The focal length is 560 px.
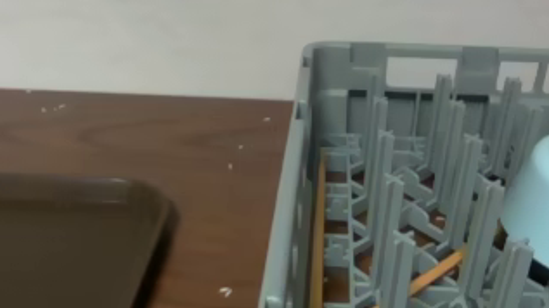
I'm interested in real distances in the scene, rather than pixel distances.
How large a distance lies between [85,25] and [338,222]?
1.219 feet

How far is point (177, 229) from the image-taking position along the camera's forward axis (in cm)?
41.6

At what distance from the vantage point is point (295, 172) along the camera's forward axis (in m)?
0.29

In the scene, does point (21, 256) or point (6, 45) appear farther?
point (6, 45)

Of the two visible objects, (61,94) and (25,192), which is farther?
(61,94)

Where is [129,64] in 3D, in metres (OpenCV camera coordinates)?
(-0.158, -0.097, 0.625)

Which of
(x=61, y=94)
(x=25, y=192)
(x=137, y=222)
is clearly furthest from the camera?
(x=61, y=94)

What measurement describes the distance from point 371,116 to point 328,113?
0.147 ft

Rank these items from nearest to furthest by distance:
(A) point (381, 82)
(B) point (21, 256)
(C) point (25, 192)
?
(B) point (21, 256), (C) point (25, 192), (A) point (381, 82)

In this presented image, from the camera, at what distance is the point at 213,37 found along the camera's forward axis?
59.9 cm

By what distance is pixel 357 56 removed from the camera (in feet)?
1.59

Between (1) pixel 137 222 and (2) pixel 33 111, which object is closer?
(1) pixel 137 222

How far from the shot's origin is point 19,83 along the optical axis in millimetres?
653

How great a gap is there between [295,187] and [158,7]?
0.38m

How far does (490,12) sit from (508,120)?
0.15 metres

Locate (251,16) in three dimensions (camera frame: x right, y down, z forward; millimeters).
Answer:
(-22, -140, 583)

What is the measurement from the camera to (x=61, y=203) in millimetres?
442

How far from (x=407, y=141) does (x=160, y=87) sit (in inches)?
11.29

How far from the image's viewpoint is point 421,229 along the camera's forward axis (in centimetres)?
39.2

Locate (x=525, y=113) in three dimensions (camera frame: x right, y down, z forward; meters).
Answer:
(0.216, -0.035, 0.477)

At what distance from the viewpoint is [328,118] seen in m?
0.50

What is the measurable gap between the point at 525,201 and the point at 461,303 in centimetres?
6.9

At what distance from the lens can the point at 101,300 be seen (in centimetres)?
34.6
